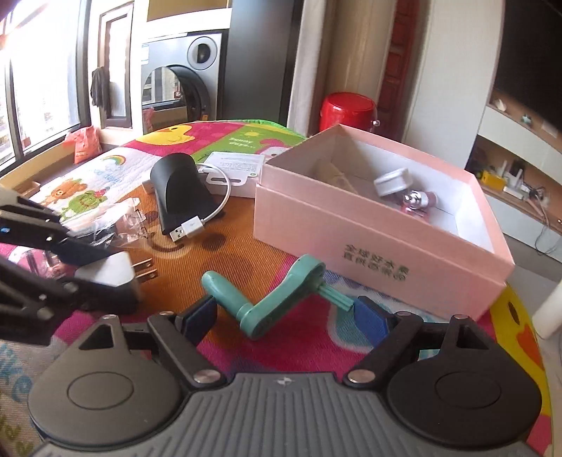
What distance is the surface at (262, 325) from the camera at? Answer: I'd estimate 13.0 centimetres.
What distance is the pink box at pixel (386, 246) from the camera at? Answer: I'd estimate 16.6 centimetres.
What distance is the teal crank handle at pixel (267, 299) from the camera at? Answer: I'd estimate 13.1 centimetres.
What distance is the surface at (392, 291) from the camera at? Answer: I'd estimate 18.2 centimetres.
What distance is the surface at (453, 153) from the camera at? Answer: I'd estimate 131.0 centimetres.
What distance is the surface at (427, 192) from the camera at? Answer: I'd estimate 30.1 centimetres.
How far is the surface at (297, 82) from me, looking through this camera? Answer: The camera is 102.4 centimetres from the surface at (297, 82).
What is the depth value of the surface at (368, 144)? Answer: Approximately 31.8 centimetres.
